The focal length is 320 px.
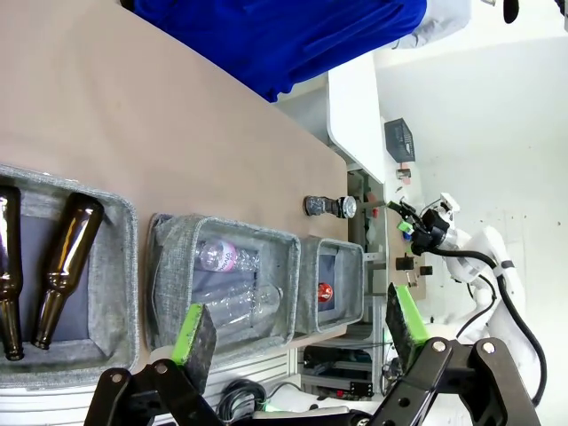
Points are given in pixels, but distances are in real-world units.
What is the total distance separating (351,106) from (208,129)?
87.0cm

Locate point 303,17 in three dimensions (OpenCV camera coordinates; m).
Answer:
(0.043, -0.468, 0.650)

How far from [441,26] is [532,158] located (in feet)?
8.469

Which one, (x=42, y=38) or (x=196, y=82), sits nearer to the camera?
(x=42, y=38)

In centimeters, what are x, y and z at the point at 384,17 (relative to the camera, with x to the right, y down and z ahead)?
(24.7, -49.4, 66.0)

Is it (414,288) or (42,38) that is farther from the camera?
(414,288)

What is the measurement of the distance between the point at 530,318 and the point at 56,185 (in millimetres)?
3539

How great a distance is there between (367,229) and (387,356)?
5.070ft

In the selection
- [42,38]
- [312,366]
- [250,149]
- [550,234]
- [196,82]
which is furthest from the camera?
[550,234]

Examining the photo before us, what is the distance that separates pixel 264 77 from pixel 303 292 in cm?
58.1

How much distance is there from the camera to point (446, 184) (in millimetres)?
3117

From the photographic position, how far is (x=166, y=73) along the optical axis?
512 millimetres

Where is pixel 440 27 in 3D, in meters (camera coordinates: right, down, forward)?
(0.533, -0.652, 0.873)

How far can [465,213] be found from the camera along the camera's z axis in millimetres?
2980

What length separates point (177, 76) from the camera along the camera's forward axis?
0.533 metres

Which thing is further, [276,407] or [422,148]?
[422,148]

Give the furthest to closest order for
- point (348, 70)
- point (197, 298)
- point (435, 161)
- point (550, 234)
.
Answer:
point (435, 161) → point (550, 234) → point (348, 70) → point (197, 298)

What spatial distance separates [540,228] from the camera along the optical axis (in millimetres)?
2455

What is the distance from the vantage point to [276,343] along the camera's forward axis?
1.917 feet

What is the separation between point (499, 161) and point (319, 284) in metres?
2.951

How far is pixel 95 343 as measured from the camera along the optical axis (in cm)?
35.2

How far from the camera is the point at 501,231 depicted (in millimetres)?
2716

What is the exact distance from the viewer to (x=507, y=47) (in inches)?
57.55
